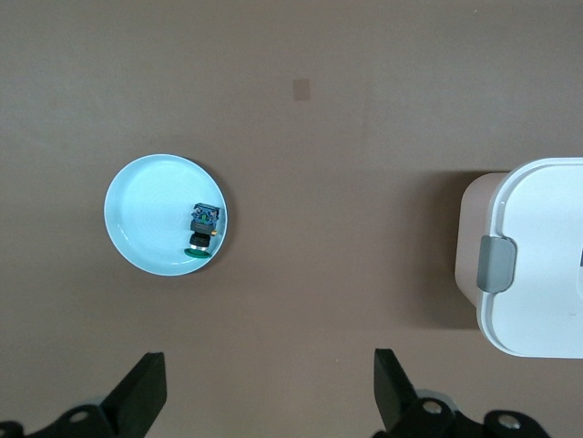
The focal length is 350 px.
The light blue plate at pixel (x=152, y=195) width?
186 millimeters
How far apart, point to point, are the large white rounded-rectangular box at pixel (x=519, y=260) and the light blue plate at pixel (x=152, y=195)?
498 millimeters
